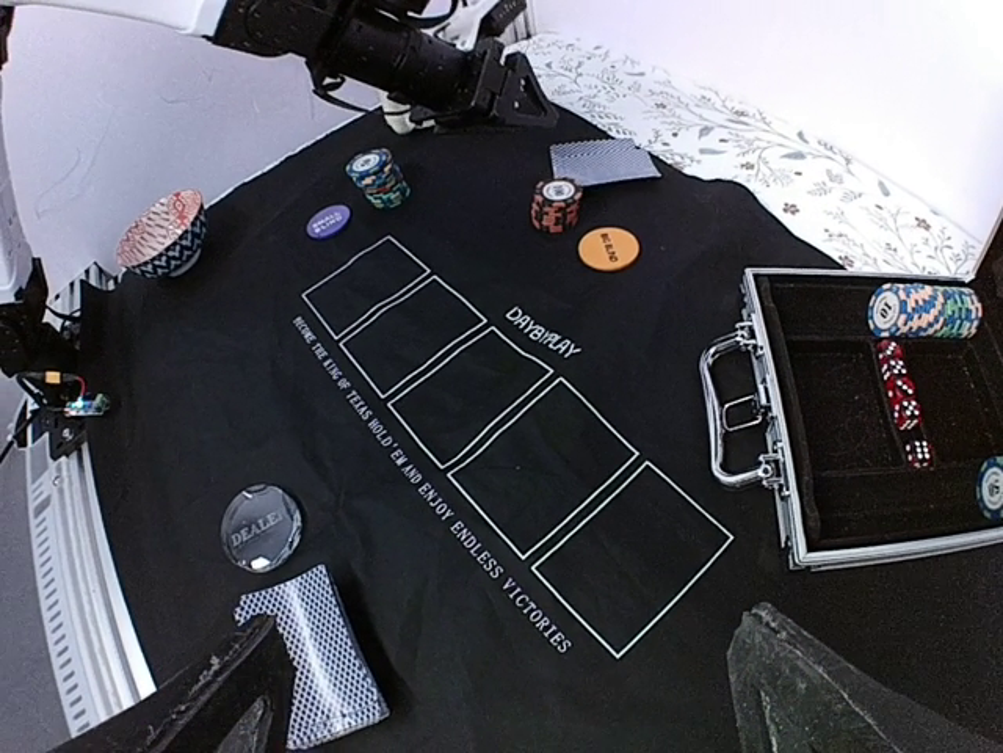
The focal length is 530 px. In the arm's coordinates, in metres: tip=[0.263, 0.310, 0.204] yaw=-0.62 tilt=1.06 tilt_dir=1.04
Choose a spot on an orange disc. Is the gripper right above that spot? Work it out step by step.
Orange disc: at (607, 250)
Where the gripper would land: (567, 681)
Error right in the picture ≈ 0.054 m
Error up in the picture ≈ 0.304 m
Picture right, in the arm's axes = (cos(yaw), sin(yaw)) = (cos(-0.62), sin(-0.62)) = (0.814, -0.581)
Picture up, in the arm's axes = (-sin(yaw), cos(yaw)) = (0.581, 0.814)
Move = error right × picture right + error up × picture up = 0.054 × (0.814, -0.581) + 0.304 × (0.581, 0.814) = (0.221, 0.216) m
New position = tip + move = (0.263, 0.310) + (0.221, 0.216) = (0.484, 0.526) m
Length of the move = √(0.221² + 0.216²) = 0.309 m
Lined up (within 0.02 m)? 0.309 ≥ 0.02, so no
